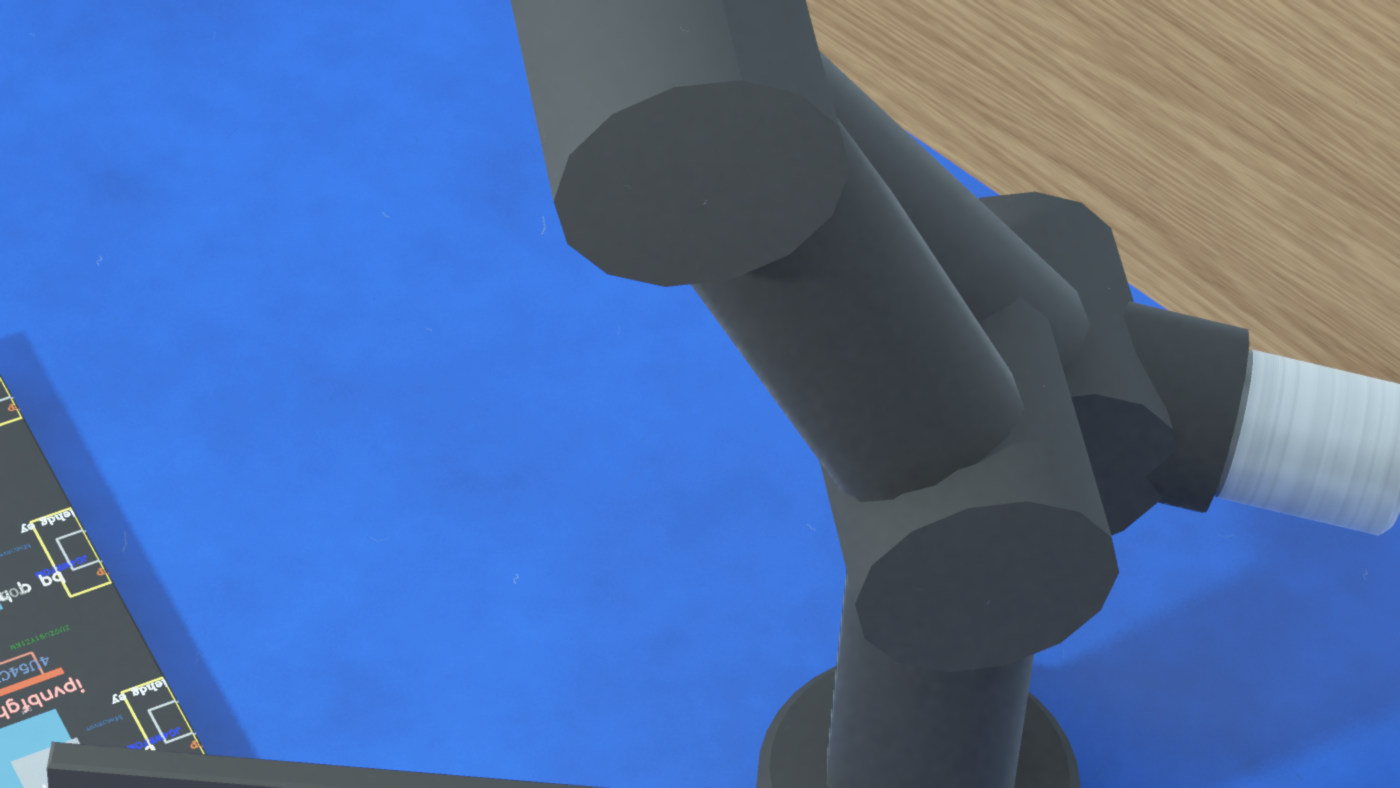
In this photo, of pixel (177, 553) and pixel (924, 331), the more distant one is pixel (177, 553).
In the depth comparison of pixel (999, 777) and pixel (840, 193), the closer one is pixel (840, 193).
Pixel (1044, 709) appears at a camera distance of six feet.
When pixel (124, 81) and pixel (1123, 157) are compared by camera distance, the farther is pixel (1123, 157).
Measured in 3D, the distance from pixel (924, 331) to pixel (1123, 157) is six feet.
